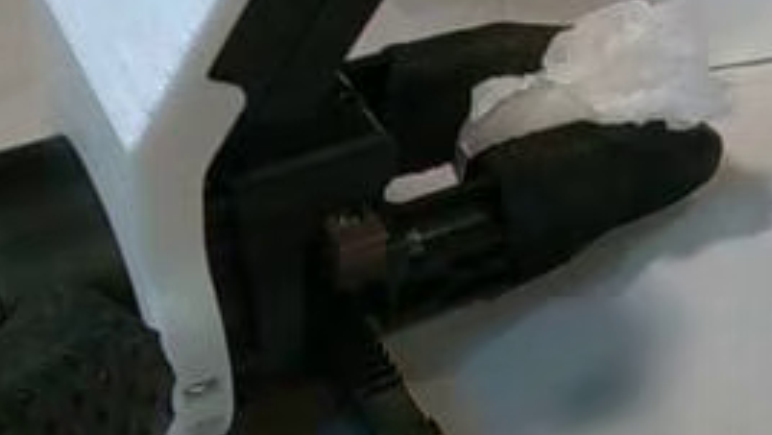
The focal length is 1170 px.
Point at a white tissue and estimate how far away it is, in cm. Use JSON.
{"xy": [632, 61], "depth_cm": 20.7}
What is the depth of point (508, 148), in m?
0.200
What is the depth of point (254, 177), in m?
0.169
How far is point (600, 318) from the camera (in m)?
0.211
